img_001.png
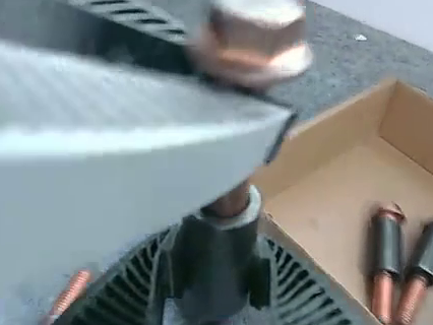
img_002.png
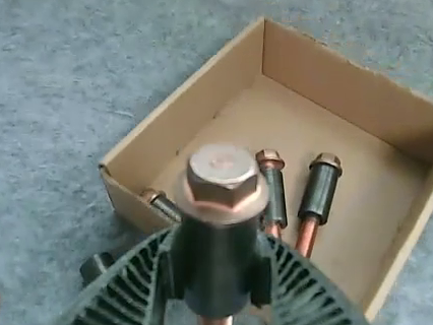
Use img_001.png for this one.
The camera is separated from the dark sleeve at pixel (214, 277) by 11.2 centimeters.
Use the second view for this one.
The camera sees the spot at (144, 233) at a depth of 27.3 centimeters.
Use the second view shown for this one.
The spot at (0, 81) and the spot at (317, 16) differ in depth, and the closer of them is the spot at (0, 81).
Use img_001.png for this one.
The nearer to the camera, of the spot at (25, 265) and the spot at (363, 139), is the spot at (25, 265).
